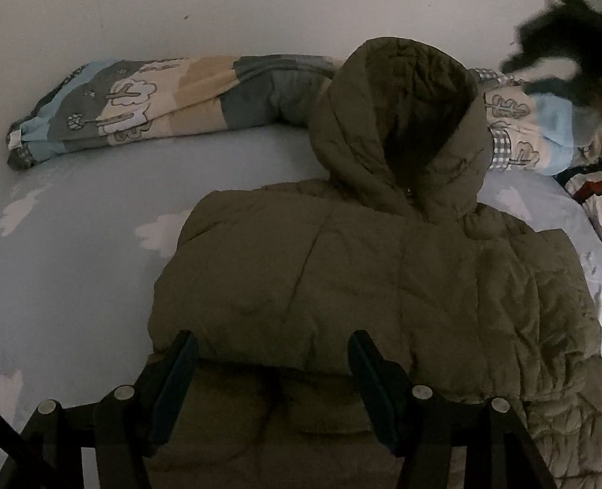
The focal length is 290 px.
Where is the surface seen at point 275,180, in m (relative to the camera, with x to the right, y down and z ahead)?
(-0.037, -0.093, 0.410)

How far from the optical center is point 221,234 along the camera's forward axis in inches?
8.91

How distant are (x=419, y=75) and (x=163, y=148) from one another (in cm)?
48.3

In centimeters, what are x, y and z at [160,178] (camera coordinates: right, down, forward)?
(-22.2, -11.0, 41.2)

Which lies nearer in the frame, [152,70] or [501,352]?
[501,352]

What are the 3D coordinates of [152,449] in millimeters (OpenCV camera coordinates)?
(-40, 56, 56)

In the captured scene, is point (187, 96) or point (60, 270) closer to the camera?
point (60, 270)

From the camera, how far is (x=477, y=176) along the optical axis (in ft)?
1.130

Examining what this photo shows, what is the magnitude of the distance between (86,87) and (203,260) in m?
0.678

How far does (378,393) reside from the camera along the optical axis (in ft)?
0.252

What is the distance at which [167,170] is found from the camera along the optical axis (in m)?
0.427

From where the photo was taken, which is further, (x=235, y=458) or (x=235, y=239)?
(x=235, y=239)

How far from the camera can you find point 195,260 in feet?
0.675

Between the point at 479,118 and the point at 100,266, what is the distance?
0.540 m

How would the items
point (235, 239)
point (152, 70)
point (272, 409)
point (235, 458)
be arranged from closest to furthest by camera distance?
point (235, 458)
point (272, 409)
point (235, 239)
point (152, 70)

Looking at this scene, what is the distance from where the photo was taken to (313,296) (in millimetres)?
171

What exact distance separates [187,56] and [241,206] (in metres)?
0.894

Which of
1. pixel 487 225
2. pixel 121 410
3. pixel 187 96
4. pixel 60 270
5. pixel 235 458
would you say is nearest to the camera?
pixel 121 410

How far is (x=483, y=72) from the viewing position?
0.538m

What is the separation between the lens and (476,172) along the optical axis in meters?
0.343

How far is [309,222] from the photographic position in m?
0.226

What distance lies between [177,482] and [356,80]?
0.453 meters

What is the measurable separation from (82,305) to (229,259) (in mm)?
193
